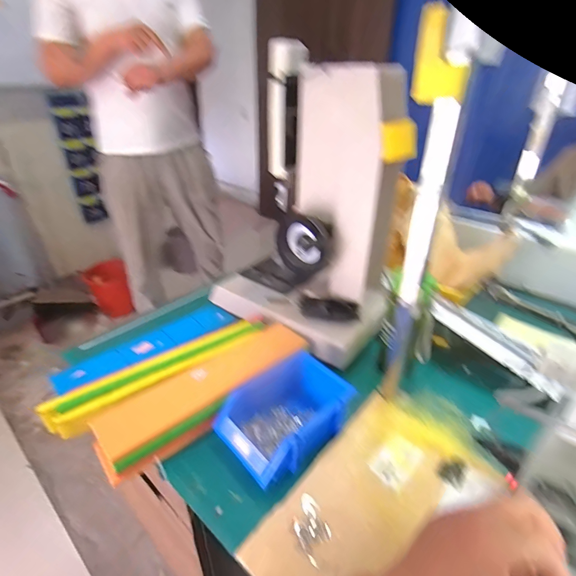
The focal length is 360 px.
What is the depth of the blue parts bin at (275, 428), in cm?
54.2
